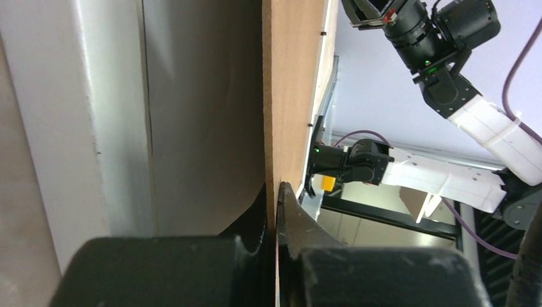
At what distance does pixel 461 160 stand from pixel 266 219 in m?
0.960

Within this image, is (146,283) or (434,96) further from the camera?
(434,96)

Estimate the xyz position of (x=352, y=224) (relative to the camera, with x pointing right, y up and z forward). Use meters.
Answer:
(1.207, -1.109, 4.325)

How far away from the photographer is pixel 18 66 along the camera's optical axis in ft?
0.230

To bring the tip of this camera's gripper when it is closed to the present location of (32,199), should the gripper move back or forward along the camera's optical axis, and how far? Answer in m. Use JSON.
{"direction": "back", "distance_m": 0.068}

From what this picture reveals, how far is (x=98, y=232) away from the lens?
0.089 meters

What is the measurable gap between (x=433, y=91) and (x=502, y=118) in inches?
4.70

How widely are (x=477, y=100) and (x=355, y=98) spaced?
0.416 meters

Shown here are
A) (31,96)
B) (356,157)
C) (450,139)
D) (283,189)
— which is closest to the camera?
(31,96)

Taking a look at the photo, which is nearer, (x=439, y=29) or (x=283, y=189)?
(x=283, y=189)

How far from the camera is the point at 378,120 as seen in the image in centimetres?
85.1

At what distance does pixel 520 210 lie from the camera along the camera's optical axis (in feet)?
1.482

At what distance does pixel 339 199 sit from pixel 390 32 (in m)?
4.191

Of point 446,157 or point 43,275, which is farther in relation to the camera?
point 446,157

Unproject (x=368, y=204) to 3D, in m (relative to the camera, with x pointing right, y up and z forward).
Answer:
(1.458, -0.798, 4.325)

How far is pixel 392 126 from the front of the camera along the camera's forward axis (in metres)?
0.852

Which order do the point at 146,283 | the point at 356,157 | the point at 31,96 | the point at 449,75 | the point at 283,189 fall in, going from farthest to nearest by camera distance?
1. the point at 356,157
2. the point at 449,75
3. the point at 283,189
4. the point at 31,96
5. the point at 146,283

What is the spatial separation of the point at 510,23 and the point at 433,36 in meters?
0.317

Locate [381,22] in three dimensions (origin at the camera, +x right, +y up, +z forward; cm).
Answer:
(14.0, 17.3, 36.3)

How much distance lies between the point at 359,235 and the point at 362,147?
4135 millimetres

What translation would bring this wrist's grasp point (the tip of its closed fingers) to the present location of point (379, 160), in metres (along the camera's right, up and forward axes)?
(0.192, 0.007, 0.358)

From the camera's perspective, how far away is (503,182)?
0.475m

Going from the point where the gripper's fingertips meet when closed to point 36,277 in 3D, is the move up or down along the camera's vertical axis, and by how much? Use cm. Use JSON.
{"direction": "down", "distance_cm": 2.0}

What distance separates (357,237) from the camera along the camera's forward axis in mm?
4291

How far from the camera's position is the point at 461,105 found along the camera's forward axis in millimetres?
423

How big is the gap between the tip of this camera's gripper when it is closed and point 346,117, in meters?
0.778

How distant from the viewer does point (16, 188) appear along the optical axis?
77mm
